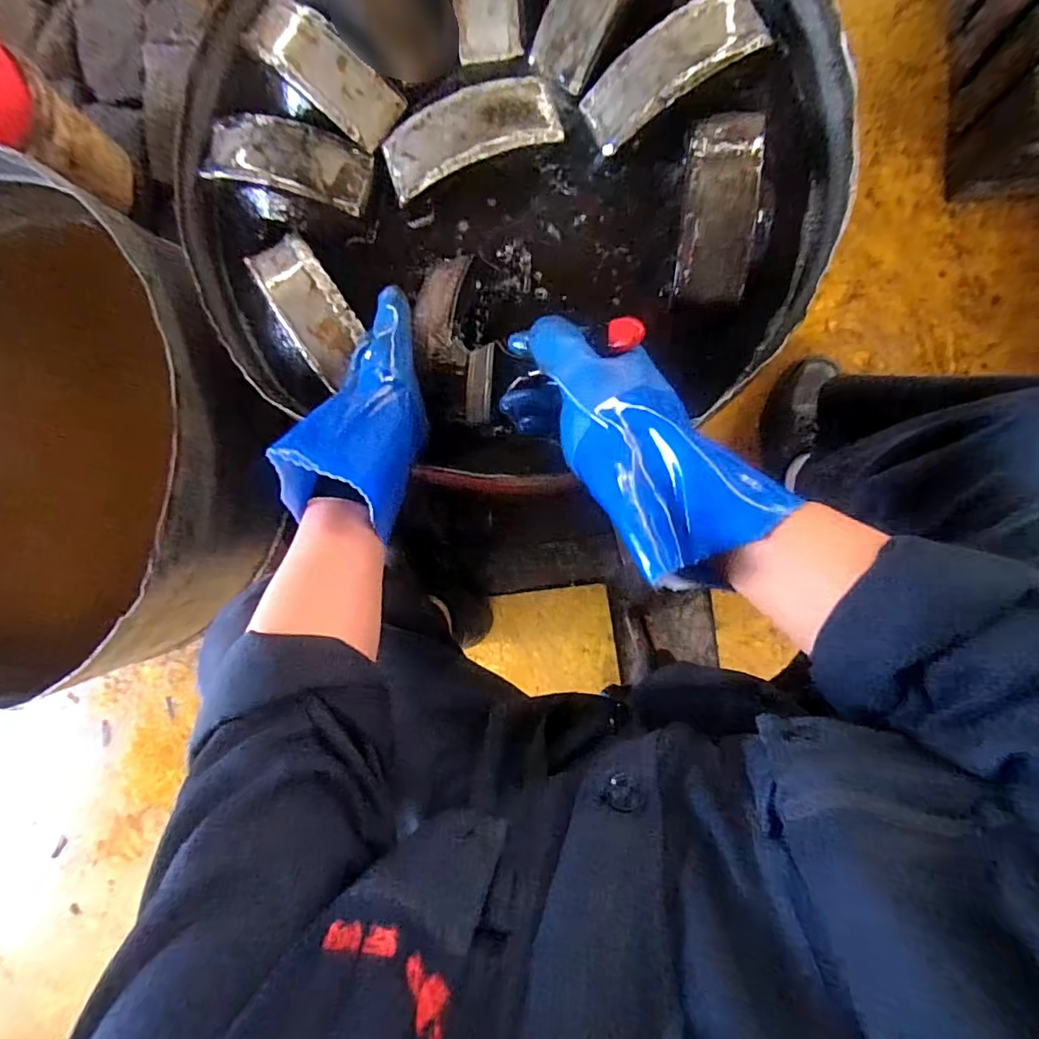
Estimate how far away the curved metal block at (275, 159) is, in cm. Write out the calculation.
Opposite edges: (211, 137), (373, 180)
Physical size ≈ 15.0 cm
Size in pixels = √((373 - 211)² + (180 - 137)²) = 168 px
Focal length ≈ 530 px
Depth = focal length × physical size / size in pixels = 530 × 15.0 / 168 = 47.3 cm
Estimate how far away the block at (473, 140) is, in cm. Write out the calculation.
Opposite edges: (386, 167), (551, 99)
Physical size ≈ 15.7 cm
Size in pixels = √((551 - 386)² + (167 - 99)²) = 178 px
Depth = focal length × physical size / size in pixels = 530 × 15.7 / 178 = 46.7 cm
